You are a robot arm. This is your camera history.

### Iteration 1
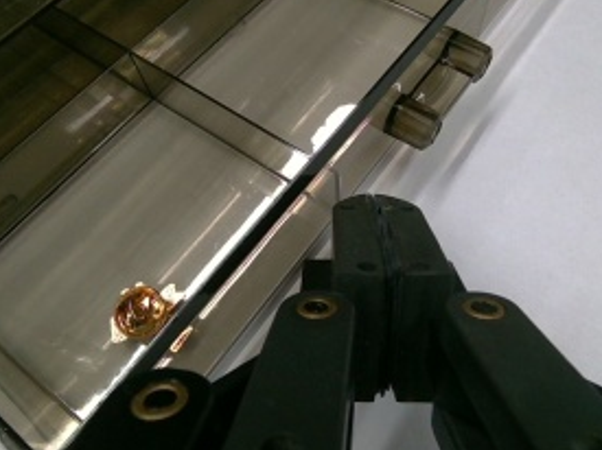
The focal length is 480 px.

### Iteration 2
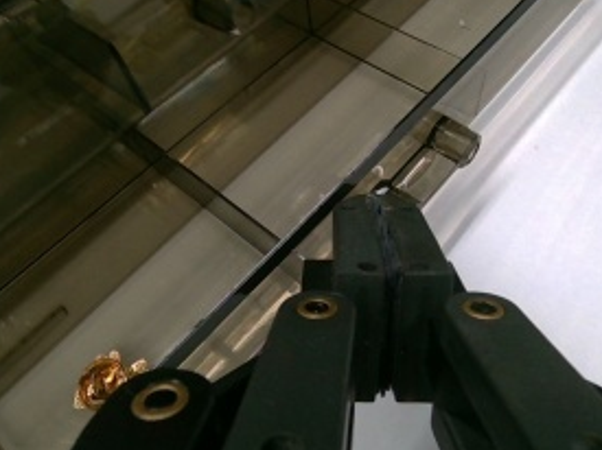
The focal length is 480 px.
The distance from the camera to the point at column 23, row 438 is 0.114 meters.
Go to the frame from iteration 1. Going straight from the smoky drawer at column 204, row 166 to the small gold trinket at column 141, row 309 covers 0.043 meters.
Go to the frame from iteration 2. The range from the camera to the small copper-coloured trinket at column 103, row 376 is 0.118 meters.
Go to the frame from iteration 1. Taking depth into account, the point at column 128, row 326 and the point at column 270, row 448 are 0.071 meters apart.
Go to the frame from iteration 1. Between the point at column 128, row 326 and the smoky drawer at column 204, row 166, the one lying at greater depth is the smoky drawer at column 204, row 166.
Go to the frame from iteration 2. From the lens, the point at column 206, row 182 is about 0.143 meters away.
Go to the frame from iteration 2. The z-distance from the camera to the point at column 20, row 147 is 0.096 meters.
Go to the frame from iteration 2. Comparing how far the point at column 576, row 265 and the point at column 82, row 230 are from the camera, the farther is the point at column 82, row 230.
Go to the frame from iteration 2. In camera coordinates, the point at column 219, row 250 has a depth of 0.133 meters.
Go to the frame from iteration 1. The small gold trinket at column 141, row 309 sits 0.110 meters from the camera.
